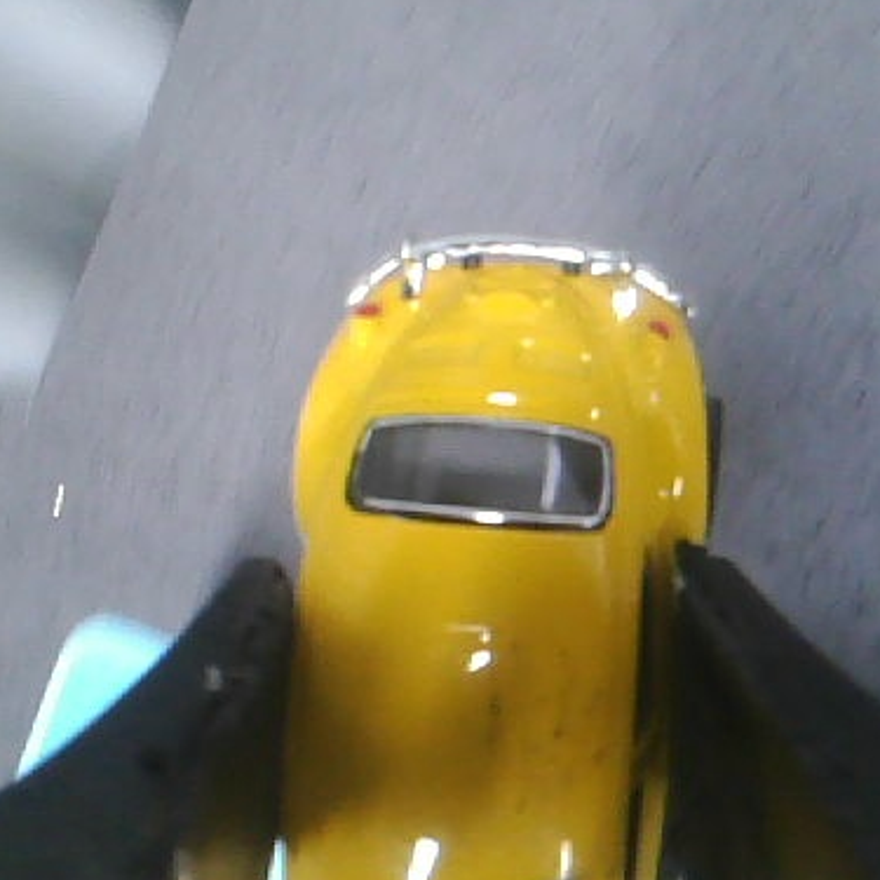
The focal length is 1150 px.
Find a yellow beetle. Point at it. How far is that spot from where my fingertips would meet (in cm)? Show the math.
Where the fingertips would meet: pixel (476, 701), depth ≈ 11.6 cm
Yellow beetle: pixel (503, 444), depth ≈ 10.7 cm
Ahead = object depth - fingertip depth = 10.7 - 11.6 = -0.9 cm
Right of the fingertips ≈ 0.3 cm
Down from the fingertips ≈ -2.6 cm
Total distance = √(ahead² + right² + down²) = √((-0.9)² + 0.3² + (-2.6)²) = 2.8 cm
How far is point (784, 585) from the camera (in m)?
0.33
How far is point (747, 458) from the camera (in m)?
0.34
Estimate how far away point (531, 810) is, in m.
0.10
